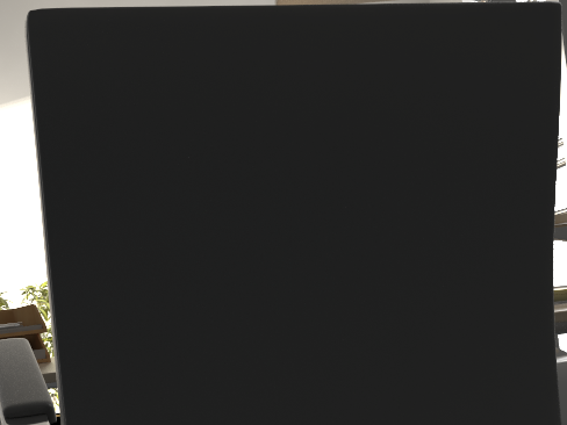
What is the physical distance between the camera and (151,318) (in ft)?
2.93

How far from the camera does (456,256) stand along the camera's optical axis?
98cm

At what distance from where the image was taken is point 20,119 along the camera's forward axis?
6.49 metres

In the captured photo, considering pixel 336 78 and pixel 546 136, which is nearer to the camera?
pixel 336 78

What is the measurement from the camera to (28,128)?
21.3 feet

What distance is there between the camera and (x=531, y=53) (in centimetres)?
96

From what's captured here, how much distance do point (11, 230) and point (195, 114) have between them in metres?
5.77

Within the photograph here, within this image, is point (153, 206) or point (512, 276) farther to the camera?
point (512, 276)

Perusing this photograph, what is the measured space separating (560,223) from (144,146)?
120 cm

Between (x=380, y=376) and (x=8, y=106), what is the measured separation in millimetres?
5852

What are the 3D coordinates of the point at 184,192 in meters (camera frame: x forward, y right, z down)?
(0.88, -0.08, -0.02)

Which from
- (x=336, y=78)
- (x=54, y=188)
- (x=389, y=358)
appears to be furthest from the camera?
(x=389, y=358)

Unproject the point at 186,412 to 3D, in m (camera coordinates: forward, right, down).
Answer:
(0.91, -0.09, 0.18)

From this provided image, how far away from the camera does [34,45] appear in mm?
828

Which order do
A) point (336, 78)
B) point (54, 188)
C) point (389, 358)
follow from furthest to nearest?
point (389, 358), point (336, 78), point (54, 188)

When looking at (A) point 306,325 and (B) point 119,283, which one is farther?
(A) point 306,325

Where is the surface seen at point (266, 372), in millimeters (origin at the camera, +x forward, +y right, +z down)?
(930, -15, 145)

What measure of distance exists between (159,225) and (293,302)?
142 mm

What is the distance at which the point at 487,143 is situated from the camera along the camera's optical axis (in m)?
0.96

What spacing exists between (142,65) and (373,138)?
21 cm

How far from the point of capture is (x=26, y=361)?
1115 millimetres

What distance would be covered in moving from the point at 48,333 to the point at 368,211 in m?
5.30

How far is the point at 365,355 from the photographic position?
3.15 feet
